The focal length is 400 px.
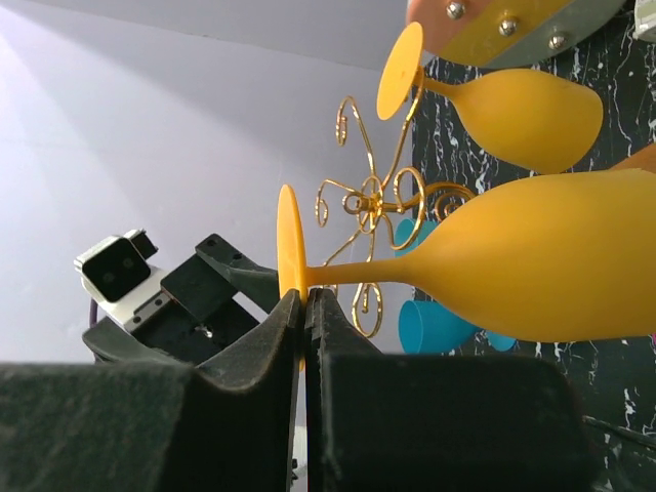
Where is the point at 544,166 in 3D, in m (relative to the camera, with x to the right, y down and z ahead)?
(0.190, -0.073, 0.352)

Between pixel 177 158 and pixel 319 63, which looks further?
pixel 319 63

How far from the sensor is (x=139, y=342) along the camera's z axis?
26.8 centimetres

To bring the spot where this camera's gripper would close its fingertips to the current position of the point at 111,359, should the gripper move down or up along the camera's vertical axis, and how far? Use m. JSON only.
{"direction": "down", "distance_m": 0.054}

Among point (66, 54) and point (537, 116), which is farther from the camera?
point (66, 54)

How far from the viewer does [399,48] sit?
0.33 metres

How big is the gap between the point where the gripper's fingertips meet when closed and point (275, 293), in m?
0.12

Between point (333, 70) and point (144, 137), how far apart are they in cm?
47.6

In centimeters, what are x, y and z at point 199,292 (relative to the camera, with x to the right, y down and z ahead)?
(-10.1, 3.3, 31.4)

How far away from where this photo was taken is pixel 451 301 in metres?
0.17

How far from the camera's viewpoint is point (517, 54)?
551mm

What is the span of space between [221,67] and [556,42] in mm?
685

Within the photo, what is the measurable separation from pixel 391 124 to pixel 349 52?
19.9 centimetres

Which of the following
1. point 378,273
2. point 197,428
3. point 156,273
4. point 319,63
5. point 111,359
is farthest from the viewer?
point 319,63

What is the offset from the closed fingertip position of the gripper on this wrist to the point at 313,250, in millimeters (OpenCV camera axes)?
(-28, -15, 780)

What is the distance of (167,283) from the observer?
31.3cm

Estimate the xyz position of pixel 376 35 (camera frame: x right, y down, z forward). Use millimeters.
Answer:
(107, -479, 894)

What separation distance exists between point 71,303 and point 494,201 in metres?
0.84

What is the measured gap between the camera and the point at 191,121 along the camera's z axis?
877 millimetres

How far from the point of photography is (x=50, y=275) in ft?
2.53

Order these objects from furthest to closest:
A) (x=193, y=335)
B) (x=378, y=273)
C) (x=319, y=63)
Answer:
(x=319, y=63) > (x=193, y=335) > (x=378, y=273)

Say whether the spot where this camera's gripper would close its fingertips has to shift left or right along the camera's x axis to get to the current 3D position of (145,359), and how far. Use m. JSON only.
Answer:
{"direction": "left", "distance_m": 0.108}

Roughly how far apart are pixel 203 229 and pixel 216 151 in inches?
6.94

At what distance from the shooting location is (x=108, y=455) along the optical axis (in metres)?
0.03

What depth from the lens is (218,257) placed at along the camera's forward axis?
31.3 cm

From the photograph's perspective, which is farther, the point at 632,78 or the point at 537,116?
the point at 632,78

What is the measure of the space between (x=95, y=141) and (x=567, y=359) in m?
0.92
